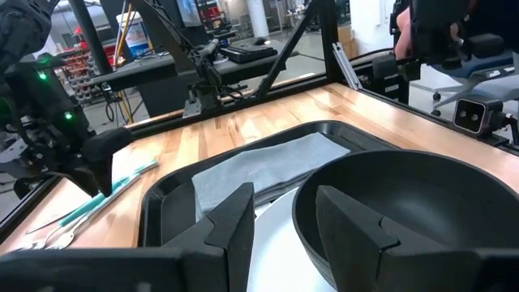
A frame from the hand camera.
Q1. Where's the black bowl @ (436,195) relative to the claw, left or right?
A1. right

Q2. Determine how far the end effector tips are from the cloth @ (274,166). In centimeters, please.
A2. 28.8 cm

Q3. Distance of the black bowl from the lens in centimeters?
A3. 23.0 cm

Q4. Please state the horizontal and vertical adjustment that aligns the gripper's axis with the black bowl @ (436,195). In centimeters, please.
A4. right: 14.4 cm, down: 6.2 cm

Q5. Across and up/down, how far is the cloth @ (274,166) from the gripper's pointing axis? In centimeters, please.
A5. right: 0.8 cm, down: 10.6 cm

